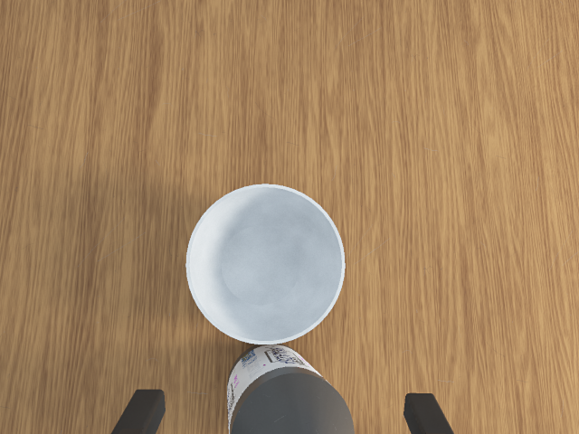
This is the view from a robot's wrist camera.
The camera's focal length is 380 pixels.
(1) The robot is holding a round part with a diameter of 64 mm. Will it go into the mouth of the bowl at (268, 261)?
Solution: yep
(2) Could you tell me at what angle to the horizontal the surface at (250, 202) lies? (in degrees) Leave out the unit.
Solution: 67
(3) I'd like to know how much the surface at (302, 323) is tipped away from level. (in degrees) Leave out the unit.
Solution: 77
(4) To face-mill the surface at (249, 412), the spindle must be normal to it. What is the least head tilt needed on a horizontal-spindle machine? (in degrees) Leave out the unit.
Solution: 34
